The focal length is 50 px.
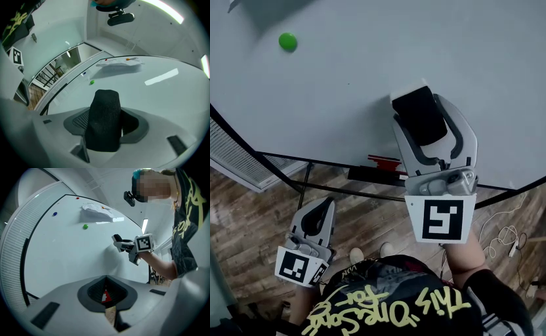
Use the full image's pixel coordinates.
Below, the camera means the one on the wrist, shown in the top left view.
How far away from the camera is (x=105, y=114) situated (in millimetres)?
85

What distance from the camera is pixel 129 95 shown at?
0.444 ft

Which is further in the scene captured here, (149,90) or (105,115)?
(149,90)

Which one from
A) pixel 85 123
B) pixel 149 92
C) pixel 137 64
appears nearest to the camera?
pixel 85 123

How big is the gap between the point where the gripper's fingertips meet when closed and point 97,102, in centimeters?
1.6

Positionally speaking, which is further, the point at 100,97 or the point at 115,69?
the point at 115,69

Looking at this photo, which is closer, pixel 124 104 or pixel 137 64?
pixel 124 104

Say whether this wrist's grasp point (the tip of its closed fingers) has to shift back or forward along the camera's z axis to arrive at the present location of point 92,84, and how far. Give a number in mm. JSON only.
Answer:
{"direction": "forward", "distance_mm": 131}

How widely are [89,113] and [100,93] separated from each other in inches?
1.94

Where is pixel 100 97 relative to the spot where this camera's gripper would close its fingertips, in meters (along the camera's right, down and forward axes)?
(-0.003, -0.021, -0.001)

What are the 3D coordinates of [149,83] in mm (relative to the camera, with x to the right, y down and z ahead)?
(143, 4, 129)

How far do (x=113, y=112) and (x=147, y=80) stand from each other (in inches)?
5.93

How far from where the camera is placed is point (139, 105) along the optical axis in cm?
10.6

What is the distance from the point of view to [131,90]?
0.14m

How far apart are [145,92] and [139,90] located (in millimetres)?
21

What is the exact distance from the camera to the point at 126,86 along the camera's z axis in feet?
0.52

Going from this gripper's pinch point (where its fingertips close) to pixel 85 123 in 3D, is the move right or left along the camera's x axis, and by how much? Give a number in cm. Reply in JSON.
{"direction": "left", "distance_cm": 2.9}

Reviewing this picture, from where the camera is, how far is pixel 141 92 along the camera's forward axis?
123 mm

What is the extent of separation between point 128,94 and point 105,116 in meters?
0.09

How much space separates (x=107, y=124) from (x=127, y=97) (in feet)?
0.30

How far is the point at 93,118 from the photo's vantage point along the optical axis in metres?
0.08

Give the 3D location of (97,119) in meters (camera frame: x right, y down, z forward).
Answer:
(-0.015, 0.071, 0.080)

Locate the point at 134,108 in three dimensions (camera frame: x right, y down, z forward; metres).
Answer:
(0.075, 0.068, 0.106)

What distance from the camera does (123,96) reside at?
0.14 m

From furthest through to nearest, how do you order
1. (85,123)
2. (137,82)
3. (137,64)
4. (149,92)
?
(137,64) → (137,82) → (149,92) → (85,123)

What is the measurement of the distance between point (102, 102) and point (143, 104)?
0.11 meters

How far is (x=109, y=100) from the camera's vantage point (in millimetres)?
100
